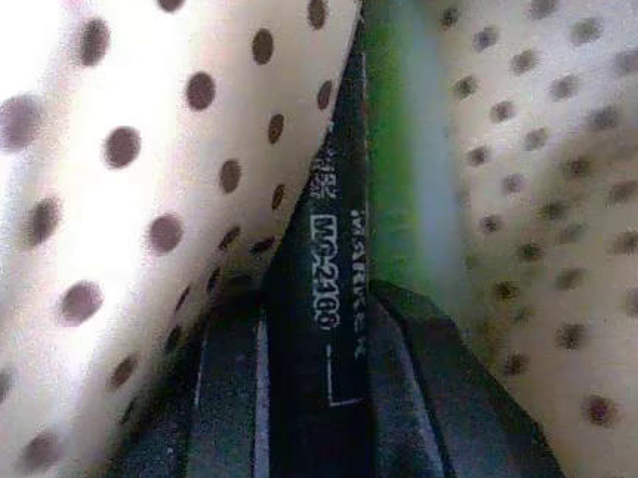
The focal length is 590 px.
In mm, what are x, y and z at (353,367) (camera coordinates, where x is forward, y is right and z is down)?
(87, 5, 19)

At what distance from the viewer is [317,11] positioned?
0.250 ft

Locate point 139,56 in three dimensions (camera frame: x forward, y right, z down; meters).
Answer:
(0.057, -0.018, -0.018)

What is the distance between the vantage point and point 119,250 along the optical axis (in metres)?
0.061

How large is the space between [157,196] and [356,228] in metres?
0.034

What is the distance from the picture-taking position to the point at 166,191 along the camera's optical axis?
0.064 m

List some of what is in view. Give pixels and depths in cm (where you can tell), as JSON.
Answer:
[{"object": "dark marker barrel", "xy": [332, 234], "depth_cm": 8.7}, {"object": "light green marker", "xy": [406, 153]}]

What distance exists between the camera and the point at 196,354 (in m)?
0.075

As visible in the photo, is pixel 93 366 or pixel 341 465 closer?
pixel 93 366

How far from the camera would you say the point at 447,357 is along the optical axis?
0.074 m

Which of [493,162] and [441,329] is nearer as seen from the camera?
[441,329]

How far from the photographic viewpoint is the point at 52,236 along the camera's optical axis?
0.183 ft

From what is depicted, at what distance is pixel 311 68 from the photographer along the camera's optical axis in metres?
0.081

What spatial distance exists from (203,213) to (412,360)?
3.2 cm

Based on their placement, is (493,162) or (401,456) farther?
(493,162)

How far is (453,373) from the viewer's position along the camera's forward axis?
0.071 metres
